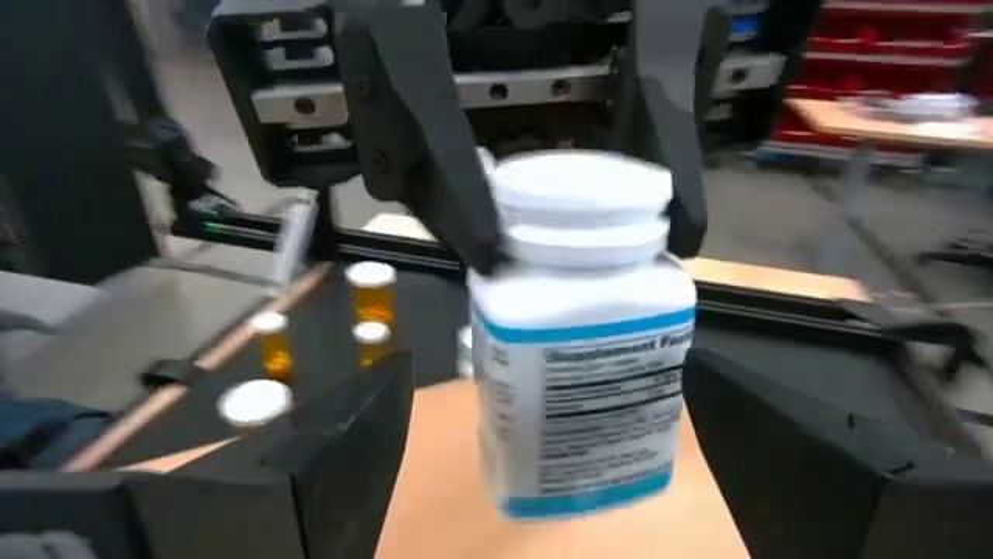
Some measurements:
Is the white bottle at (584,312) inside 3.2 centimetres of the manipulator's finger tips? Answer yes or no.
Yes.

